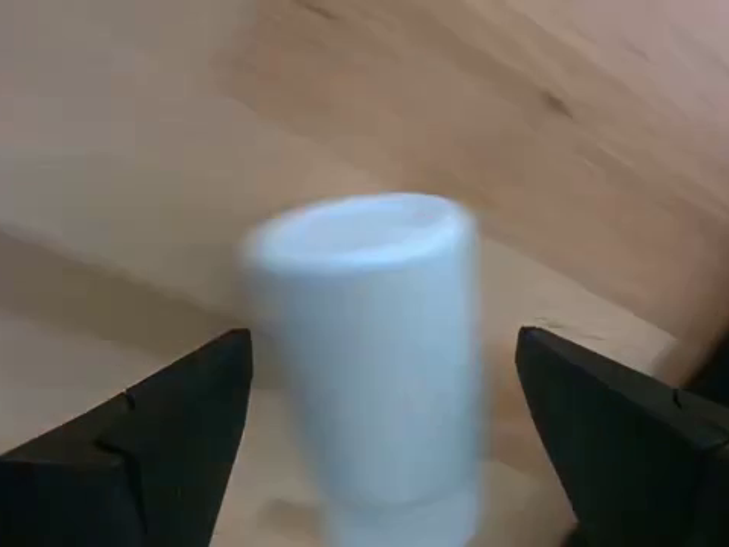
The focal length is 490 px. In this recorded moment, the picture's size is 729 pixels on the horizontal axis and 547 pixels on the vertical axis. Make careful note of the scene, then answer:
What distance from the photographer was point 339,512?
14.4 centimetres

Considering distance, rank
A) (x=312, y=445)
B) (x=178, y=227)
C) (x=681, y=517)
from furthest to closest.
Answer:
(x=312, y=445) → (x=178, y=227) → (x=681, y=517)

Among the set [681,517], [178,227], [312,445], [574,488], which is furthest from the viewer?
[312,445]

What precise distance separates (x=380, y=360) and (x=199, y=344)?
0.145 feet

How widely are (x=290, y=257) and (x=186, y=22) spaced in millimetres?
52

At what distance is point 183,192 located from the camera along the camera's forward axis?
10.6 cm

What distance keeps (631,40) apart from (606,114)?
0.017 metres

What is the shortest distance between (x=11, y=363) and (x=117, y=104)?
0.066 metres

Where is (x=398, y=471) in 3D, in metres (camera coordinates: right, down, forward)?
(0.009, 0.054, 0.135)

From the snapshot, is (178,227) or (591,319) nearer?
(178,227)

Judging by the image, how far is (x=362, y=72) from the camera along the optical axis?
0.105m

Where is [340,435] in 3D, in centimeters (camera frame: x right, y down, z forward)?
(-0.6, 4.3, 13.0)

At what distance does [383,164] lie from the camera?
0.113 metres

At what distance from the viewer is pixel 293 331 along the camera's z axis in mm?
119

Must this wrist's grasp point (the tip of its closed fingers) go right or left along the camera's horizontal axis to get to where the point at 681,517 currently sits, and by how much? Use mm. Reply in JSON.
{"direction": "right", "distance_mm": 33}

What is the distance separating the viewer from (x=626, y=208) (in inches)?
5.19

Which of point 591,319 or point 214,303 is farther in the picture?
point 591,319

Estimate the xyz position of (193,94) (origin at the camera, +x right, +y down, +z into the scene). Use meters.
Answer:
(-0.035, -0.037, 0.101)

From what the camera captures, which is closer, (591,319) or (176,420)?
(176,420)

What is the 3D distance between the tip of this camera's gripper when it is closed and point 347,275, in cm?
2.2

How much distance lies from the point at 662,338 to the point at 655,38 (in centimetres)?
8.3

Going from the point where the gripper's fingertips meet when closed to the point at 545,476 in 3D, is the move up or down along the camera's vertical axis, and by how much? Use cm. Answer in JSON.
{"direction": "down", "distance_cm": 4.5}

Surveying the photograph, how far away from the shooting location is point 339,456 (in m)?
0.133

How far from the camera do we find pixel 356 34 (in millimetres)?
103

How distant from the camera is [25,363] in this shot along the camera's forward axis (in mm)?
113

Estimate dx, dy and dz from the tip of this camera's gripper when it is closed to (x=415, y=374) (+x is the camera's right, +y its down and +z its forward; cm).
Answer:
(0.5, 0.7, 1.5)

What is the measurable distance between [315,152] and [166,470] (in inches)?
2.77
